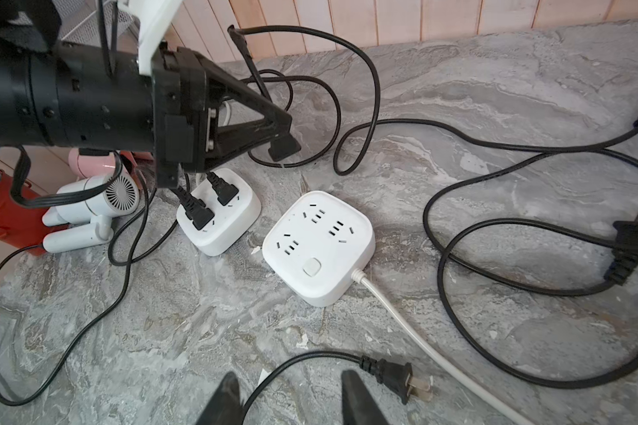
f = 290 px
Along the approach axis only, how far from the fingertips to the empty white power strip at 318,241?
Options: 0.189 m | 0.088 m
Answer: 0.189 m
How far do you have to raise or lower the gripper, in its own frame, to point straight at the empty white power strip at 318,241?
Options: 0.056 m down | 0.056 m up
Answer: 0.056 m down
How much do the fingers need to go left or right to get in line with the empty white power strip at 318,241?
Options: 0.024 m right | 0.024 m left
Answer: 0.024 m right
